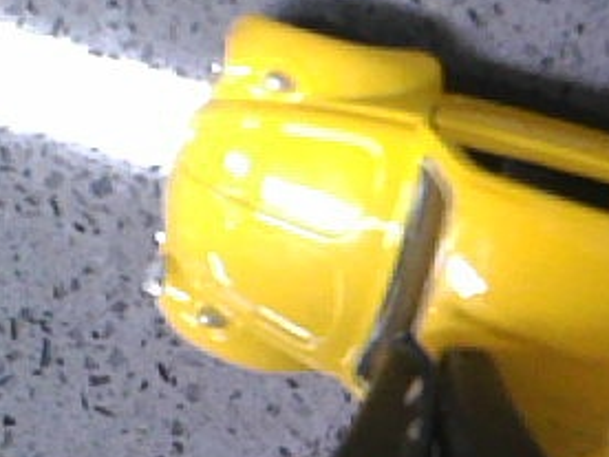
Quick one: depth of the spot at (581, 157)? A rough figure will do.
Around 13 centimeters
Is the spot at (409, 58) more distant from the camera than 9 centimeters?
Yes
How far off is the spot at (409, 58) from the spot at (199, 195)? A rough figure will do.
Around 3 centimeters
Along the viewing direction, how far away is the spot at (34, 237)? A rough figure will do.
Around 18 centimeters
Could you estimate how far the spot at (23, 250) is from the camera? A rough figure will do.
Around 18 centimeters
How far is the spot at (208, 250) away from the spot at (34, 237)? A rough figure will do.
Around 5 centimeters
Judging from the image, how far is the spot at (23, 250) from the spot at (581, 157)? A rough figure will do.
Around 9 centimeters
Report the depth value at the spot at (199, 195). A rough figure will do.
Around 14 centimeters
